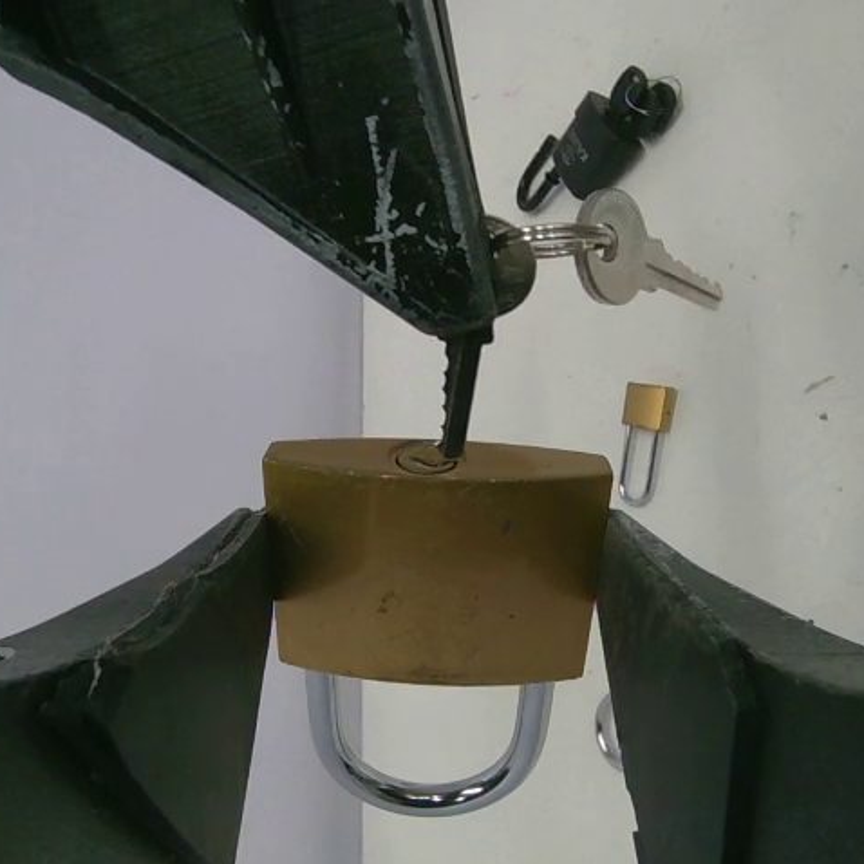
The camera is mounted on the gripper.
Query: Is the key @ [631, 266] down or up from the brass padlock @ [434, 570] as it appears in the image?
Result: up
Query: With the key @ [631, 266] as the reference, is the brass padlock @ [434, 570] to its left or right in the image?
Result: left
Query: Does the brass padlock @ [434, 570] have a width larger than 34 mm? Answer yes or no.
Result: yes
